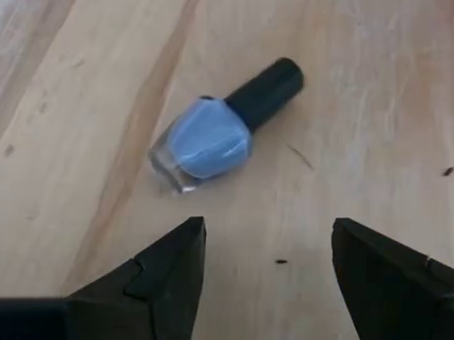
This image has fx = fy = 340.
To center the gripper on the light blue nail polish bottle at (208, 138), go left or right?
left
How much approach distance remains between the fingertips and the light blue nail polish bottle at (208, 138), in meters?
0.007 m
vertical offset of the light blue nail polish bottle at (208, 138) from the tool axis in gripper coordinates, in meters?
up 0.028 m
